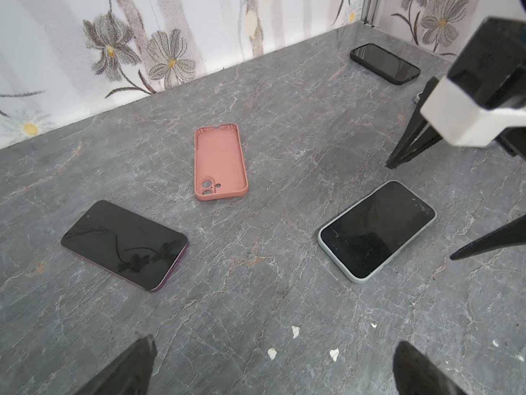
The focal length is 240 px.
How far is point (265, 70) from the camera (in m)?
0.536
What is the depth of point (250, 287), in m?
0.269
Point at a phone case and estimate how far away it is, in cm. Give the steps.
Position in the image: (220, 164)
Endpoints: (194, 165), (243, 158)
Span in the image = sqrt((243 - 194)**2 + (165 - 158)**2) = 49 px
True span ~ 7.6 cm
Depth = focal length * true span / span in the image = 240 * 7.6 / 49 = 37.2 cm
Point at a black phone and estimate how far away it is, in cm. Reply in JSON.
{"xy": [390, 66], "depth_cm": 51.6}
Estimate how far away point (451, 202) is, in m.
0.328
